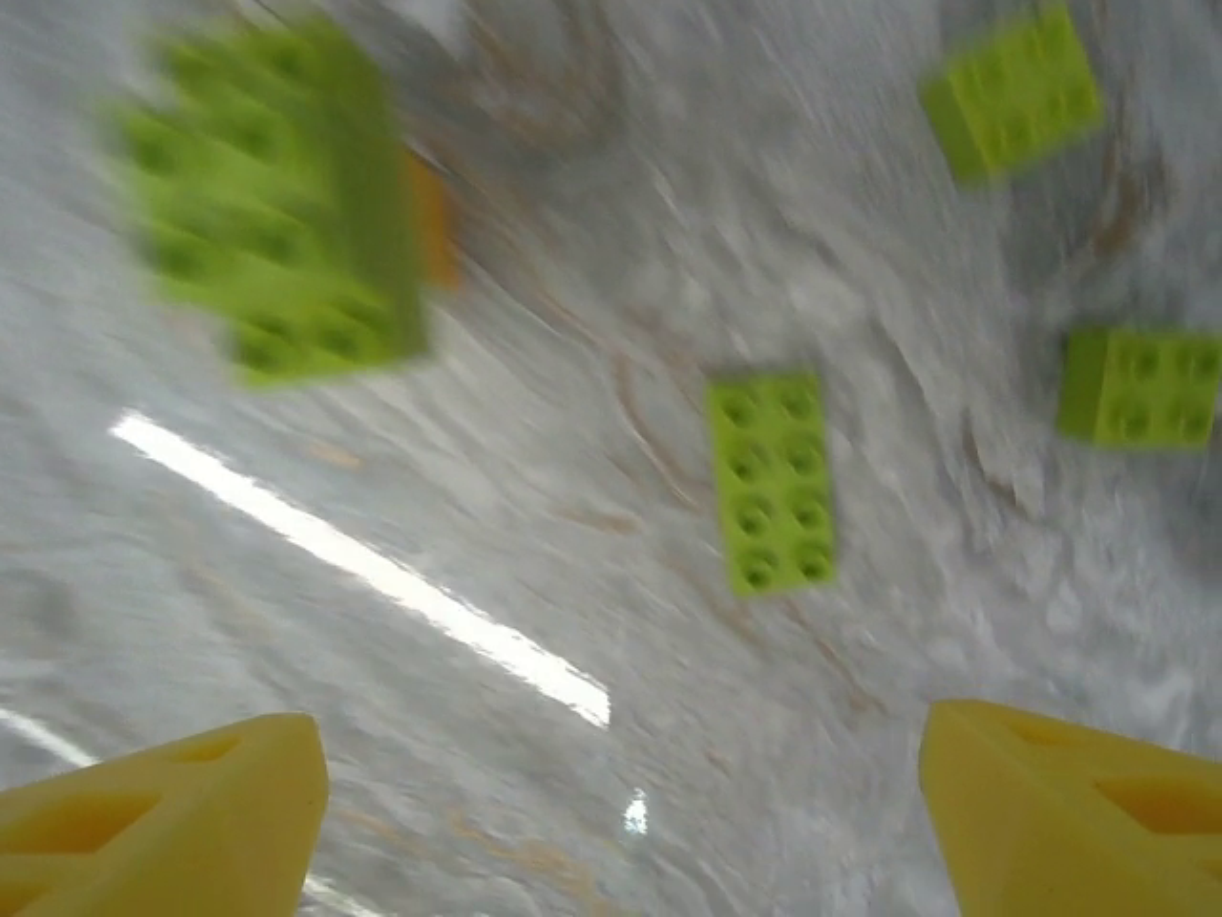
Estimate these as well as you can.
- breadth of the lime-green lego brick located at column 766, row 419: 31 millimetres
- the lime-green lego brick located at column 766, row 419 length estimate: 62 millimetres
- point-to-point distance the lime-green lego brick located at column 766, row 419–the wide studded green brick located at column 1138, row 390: 100 millimetres
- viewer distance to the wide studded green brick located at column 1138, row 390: 200 millimetres
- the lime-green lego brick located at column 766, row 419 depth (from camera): 210 millimetres
